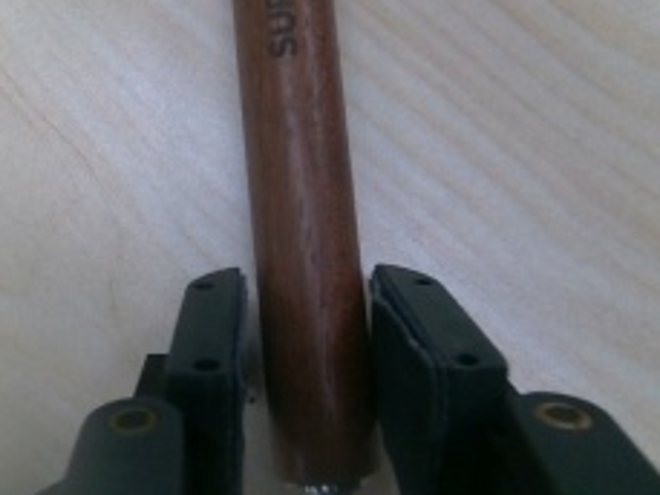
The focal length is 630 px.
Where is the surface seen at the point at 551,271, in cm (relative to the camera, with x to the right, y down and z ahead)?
(3.9, 0.5, 11.6)

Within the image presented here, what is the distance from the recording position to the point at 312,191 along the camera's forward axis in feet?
0.29

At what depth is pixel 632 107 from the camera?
0.402 feet

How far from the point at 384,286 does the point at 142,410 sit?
0.123 feet

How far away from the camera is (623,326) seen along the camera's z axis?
11.6 cm

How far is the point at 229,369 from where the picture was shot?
2.71 inches

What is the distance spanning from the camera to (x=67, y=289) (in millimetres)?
109

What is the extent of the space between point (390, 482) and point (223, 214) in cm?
5.6

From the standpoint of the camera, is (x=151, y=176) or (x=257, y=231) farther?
(x=151, y=176)

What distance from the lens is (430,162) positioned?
0.12m

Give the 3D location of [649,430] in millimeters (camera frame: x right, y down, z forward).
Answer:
(55, 32, 113)

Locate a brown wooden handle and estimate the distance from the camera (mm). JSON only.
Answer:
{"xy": [298, 153], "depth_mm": 88}

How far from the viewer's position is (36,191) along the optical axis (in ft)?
0.36

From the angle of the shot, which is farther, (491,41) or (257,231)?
(491,41)

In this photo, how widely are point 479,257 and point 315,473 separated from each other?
0.05 m

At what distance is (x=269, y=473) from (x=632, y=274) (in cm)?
7.3

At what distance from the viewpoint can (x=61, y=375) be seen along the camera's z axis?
0.11m
